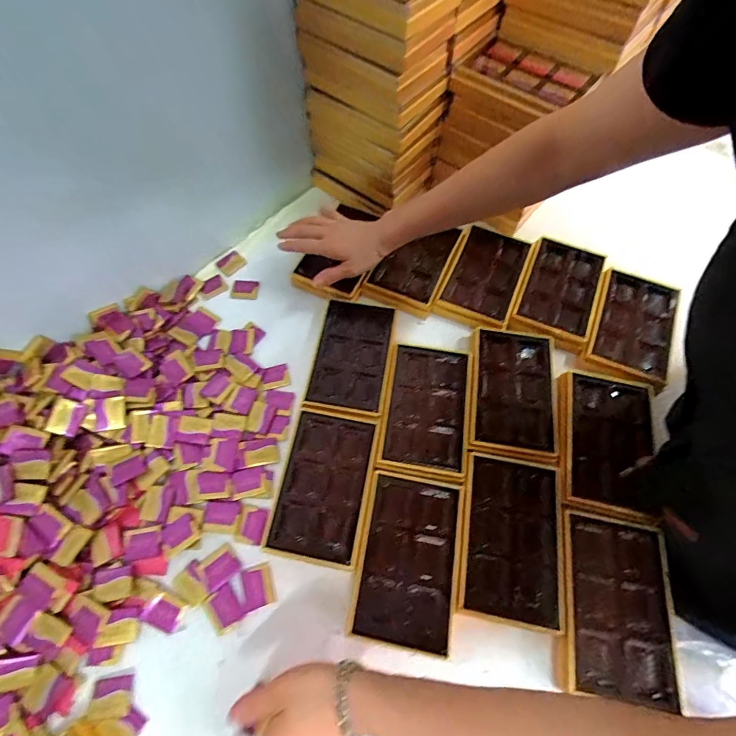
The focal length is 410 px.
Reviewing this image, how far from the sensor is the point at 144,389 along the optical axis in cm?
51.1

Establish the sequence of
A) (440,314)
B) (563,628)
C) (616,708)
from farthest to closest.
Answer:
1. (440,314)
2. (563,628)
3. (616,708)

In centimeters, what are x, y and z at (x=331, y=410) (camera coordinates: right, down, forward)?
(-4.7, 5.2, 50.9)

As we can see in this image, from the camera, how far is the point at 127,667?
416mm

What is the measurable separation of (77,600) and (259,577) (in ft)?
0.627

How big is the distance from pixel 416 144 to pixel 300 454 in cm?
46.9

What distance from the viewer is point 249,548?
0.463 metres

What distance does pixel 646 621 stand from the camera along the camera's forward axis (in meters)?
0.429

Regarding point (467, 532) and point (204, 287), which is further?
point (204, 287)

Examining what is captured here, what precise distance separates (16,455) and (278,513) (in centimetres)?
29.8

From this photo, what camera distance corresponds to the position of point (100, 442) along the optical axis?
0.482 meters

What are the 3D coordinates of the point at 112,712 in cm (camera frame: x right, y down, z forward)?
(-24.7, 33.2, 39.4)

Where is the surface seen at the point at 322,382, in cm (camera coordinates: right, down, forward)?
(-6.0, 1.8, 52.3)

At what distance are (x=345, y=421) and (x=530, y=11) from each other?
1.898 feet

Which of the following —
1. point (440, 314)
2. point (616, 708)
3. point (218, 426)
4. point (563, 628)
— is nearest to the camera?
point (616, 708)

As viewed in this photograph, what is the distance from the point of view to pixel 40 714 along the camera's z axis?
392mm

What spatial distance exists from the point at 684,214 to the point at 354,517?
602 millimetres

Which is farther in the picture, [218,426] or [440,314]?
[440,314]

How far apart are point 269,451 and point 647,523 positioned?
434 millimetres

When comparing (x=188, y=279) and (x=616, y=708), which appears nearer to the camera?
(x=616, y=708)

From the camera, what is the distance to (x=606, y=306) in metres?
0.595

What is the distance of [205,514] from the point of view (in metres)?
0.472

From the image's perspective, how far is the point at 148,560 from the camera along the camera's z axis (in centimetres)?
45.5
